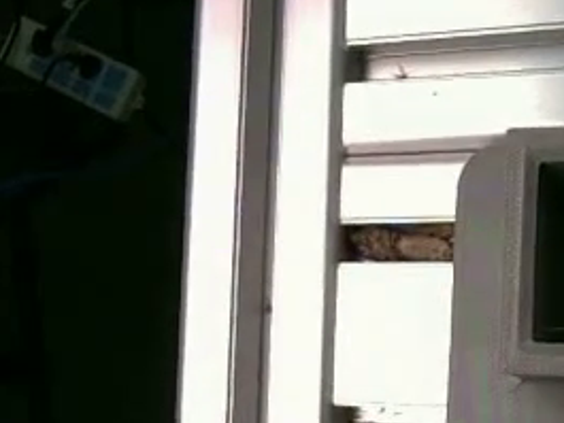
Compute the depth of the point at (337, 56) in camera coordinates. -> about 17.9 cm
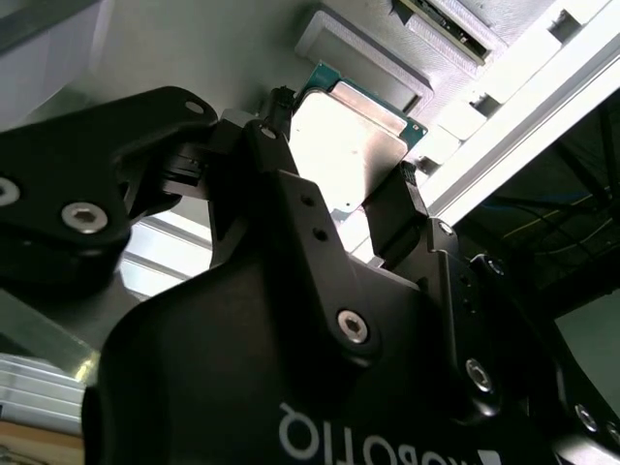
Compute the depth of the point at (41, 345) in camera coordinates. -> about 6.0 cm
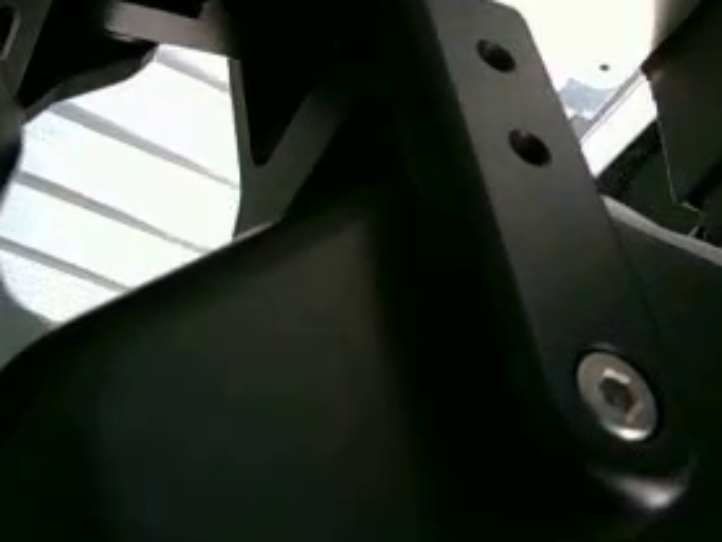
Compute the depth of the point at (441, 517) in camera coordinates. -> about 6.8 cm
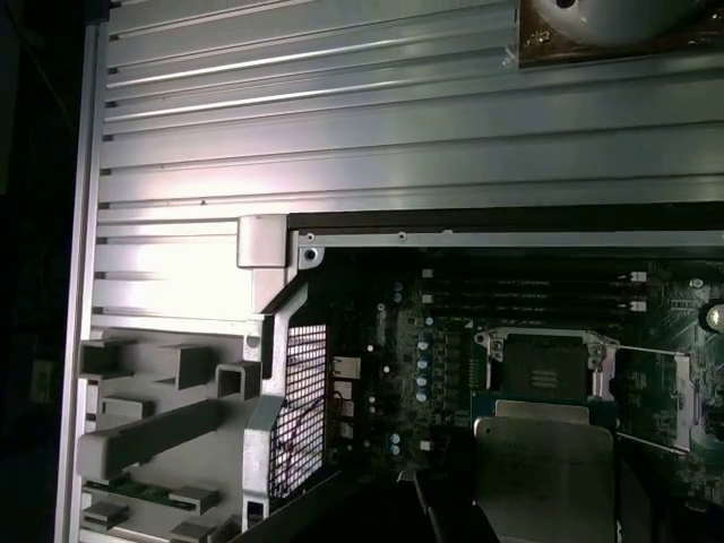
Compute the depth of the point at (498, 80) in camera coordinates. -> about 35.2 cm
